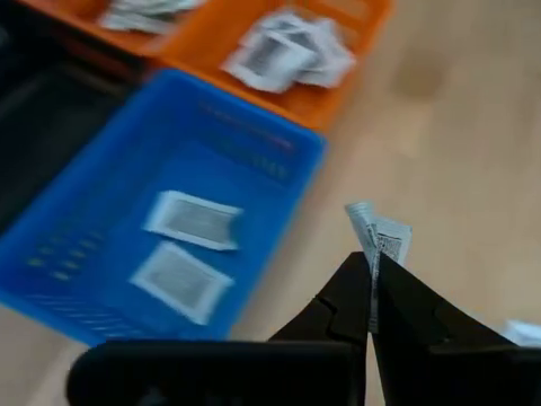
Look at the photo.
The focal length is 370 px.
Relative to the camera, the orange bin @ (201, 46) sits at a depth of 0.263 meters.
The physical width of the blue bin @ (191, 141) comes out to 0.115 meters.
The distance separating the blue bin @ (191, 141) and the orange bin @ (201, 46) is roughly 0.069 meters.
